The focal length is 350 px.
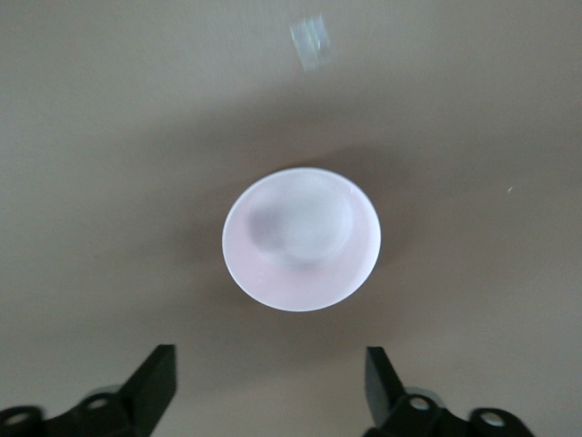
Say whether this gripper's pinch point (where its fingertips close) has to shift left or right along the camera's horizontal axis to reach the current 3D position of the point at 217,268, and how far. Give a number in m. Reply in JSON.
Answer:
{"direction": "left", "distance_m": 0.059}

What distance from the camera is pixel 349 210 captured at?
0.30 metres

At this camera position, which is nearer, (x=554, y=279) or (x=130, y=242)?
(x=130, y=242)

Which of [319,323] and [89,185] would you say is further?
[319,323]

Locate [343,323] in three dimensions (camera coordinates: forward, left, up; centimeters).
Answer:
(35.2, -4.9, -10.1)

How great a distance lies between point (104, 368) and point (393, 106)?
1.229ft

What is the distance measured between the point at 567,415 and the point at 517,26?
43.9 centimetres

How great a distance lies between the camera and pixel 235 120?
0.897 ft

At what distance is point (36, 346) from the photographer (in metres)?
0.34

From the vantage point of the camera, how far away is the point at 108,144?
0.27 metres

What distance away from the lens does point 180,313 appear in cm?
33.9

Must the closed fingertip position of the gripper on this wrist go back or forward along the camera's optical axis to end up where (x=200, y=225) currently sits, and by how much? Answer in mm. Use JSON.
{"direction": "forward", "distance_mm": 141}

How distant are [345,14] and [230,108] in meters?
0.11

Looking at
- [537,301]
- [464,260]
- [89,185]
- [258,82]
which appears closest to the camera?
[258,82]

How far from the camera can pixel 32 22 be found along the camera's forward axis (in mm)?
240

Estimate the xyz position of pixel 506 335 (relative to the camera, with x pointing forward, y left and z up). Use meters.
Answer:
(0.367, -0.224, -0.119)

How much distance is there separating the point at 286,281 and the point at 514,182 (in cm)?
21.7

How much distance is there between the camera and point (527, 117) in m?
0.28

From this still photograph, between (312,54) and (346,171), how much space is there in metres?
0.09

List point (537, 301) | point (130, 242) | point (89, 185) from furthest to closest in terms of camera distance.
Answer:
point (537, 301) → point (130, 242) → point (89, 185)

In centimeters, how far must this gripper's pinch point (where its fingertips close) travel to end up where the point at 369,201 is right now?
16.2

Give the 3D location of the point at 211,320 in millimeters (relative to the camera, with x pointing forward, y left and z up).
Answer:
(343, 80, -95)

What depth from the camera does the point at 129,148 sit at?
0.28 metres

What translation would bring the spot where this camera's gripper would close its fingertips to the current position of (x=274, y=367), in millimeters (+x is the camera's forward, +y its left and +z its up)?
(204, 10, -89)

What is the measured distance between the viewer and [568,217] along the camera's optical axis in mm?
320

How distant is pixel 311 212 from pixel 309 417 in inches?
9.79

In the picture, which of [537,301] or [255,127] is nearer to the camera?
[255,127]
